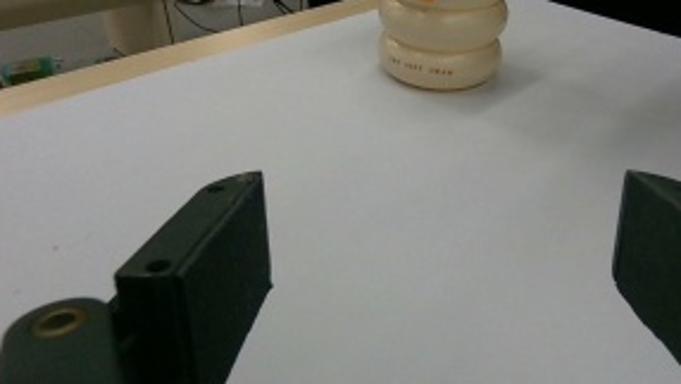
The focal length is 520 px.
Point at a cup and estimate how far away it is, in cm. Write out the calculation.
Location: (441, 5)
Edges: (379, 13), (505, 13)
Apparent size = 505 - 379 = 126 px
Physical size ≈ 9.6 cm
Distance = focal length · physical size / apparent size = 520 · 9.6 / 126 = 39.6 cm
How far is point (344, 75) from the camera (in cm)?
43.0
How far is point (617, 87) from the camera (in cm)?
43.9
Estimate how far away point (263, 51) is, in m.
0.464
